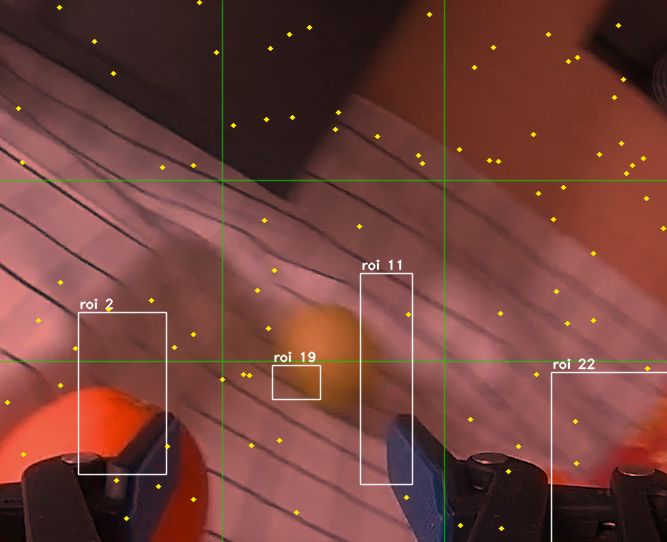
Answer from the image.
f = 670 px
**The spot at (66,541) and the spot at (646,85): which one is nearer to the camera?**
spot at (66,541)

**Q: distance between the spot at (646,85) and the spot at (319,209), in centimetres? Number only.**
29.7

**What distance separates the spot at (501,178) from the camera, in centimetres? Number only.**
54.9

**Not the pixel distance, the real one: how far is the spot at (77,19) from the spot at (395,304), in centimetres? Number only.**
30.3

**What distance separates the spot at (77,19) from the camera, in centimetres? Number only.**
39.1

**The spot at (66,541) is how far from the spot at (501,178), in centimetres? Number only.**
51.9

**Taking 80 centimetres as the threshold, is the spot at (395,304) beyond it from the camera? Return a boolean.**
False

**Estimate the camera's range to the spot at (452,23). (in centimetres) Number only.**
51.5

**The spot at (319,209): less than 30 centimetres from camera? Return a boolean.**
False

